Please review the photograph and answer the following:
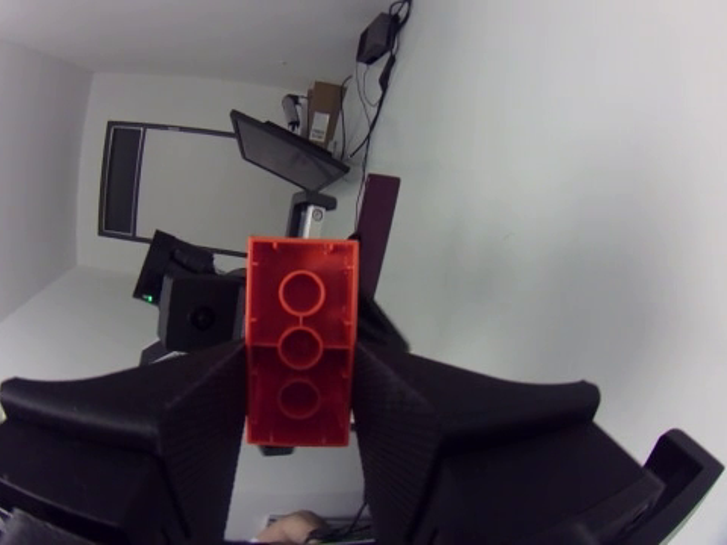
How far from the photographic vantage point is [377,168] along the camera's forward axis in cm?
89.8

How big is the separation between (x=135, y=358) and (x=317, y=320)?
206.4cm

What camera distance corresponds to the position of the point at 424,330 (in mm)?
569

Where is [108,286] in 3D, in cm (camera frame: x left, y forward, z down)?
(202.6, 221.9, 14.4)

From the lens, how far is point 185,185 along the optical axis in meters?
2.405

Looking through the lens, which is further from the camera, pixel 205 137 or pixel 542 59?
pixel 205 137

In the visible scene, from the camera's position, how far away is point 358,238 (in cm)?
95.9

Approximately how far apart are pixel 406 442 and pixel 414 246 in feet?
1.987

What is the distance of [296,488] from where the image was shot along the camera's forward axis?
1.158 meters

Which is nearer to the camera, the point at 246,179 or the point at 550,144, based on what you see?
the point at 550,144

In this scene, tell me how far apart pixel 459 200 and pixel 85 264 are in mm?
3225

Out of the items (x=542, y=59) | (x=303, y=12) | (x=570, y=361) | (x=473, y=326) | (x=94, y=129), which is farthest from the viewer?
(x=94, y=129)

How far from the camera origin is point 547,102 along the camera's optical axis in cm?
33.1

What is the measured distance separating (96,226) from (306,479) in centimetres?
265.6

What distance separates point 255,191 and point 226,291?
2581mm

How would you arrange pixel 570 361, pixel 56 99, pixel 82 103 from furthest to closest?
pixel 82 103 > pixel 56 99 > pixel 570 361

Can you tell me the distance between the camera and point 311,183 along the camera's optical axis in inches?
52.58

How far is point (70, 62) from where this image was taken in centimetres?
140.5

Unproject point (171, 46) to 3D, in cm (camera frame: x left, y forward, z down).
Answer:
(100.2, 137.4, -125.4)

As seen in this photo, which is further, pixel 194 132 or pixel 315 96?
pixel 194 132

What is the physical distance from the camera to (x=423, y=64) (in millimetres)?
663

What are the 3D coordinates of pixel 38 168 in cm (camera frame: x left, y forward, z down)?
(222.1, 151.0, -71.2)

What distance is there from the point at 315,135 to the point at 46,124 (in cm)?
197.7
